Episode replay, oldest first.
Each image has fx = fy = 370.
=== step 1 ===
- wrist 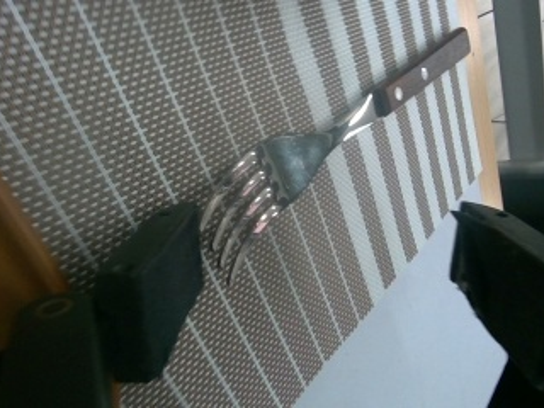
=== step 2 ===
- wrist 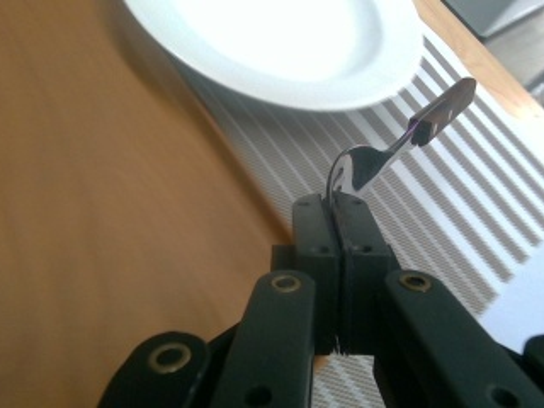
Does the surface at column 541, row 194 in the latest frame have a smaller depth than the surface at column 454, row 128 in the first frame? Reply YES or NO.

NO

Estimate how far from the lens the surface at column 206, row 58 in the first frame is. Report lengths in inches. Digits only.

3.8

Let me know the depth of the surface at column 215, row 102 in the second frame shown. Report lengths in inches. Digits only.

8.7

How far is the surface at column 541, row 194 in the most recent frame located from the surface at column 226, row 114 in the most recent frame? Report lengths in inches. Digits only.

9.7

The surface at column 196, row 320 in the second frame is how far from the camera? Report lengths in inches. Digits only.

6.6

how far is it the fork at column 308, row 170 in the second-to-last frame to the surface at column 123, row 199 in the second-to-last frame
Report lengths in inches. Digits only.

2.4

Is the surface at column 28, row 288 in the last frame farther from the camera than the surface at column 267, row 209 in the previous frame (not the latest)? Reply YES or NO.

YES

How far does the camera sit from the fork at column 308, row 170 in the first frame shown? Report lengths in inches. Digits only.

4.9

